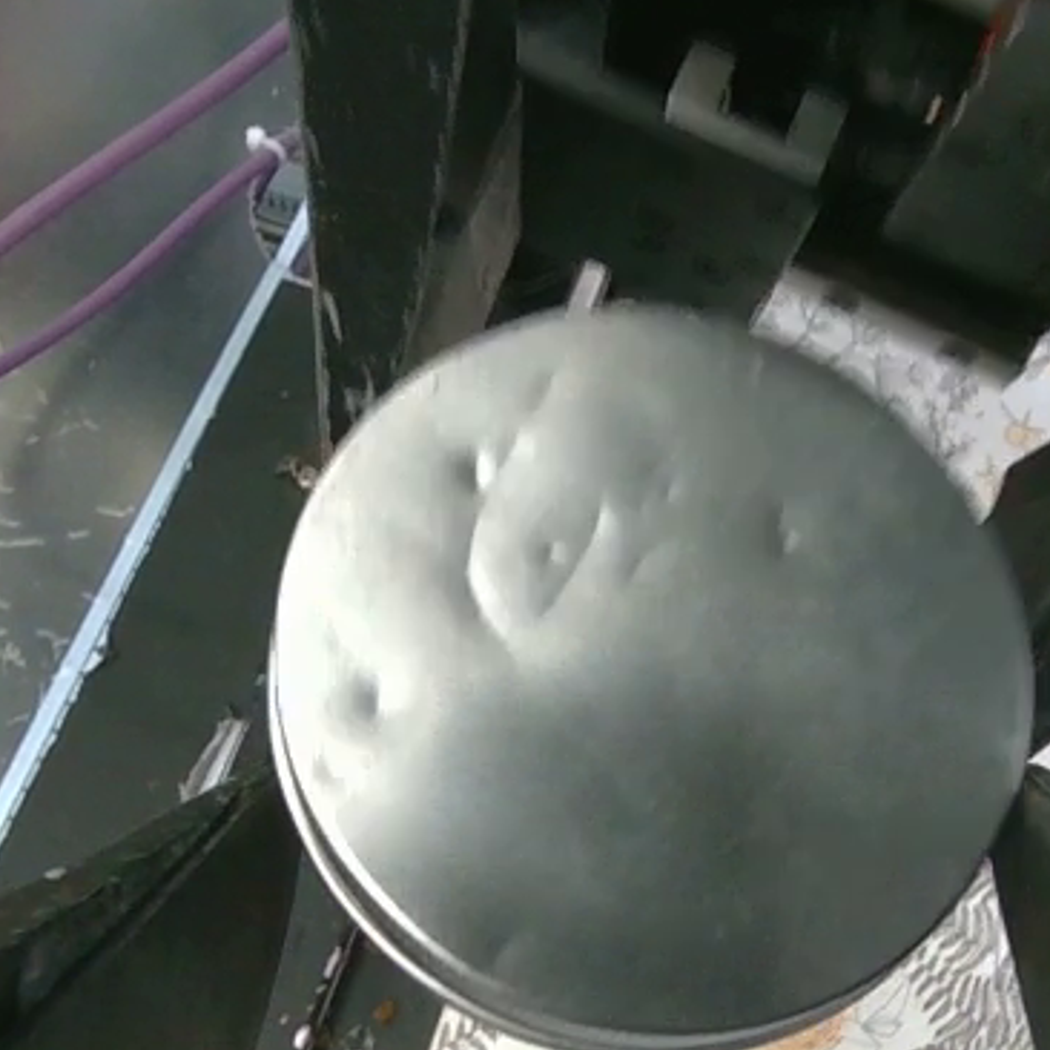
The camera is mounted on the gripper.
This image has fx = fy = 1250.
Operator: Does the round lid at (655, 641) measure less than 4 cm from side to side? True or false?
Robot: false
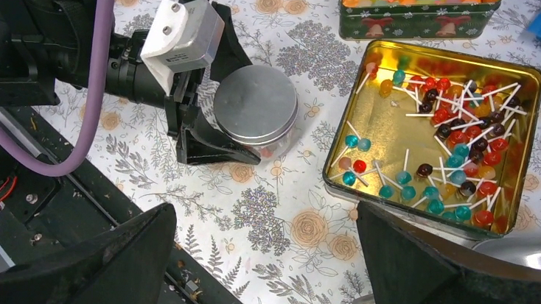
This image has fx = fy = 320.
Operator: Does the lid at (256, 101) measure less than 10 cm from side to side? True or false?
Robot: true
